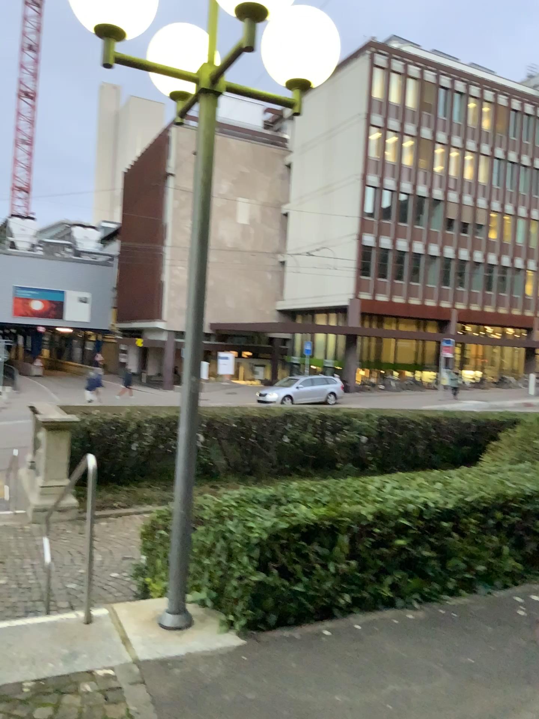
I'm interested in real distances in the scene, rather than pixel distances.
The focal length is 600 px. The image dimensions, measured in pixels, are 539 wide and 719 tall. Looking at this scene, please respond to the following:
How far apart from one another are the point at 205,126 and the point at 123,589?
3.01 m

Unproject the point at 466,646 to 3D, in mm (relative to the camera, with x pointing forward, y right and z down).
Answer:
(3590, 1187, 1768)

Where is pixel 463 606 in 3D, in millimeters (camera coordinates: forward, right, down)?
(4125, 1345, 1760)

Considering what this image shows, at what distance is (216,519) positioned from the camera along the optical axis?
4.21 m

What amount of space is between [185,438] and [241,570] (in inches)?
37.3

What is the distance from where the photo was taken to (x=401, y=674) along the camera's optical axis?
10.5 feet

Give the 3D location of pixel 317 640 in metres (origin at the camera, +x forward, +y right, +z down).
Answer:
(3.49, 0.29, 1.69)

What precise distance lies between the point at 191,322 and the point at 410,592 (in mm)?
2388

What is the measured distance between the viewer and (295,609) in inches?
143

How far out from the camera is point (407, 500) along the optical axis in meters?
4.34

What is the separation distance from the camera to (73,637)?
3.30 meters

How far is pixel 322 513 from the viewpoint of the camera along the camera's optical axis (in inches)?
156

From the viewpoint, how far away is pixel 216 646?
131 inches

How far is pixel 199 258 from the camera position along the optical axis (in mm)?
3514

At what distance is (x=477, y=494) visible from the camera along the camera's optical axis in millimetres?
4551

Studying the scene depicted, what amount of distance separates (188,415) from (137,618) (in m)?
1.26
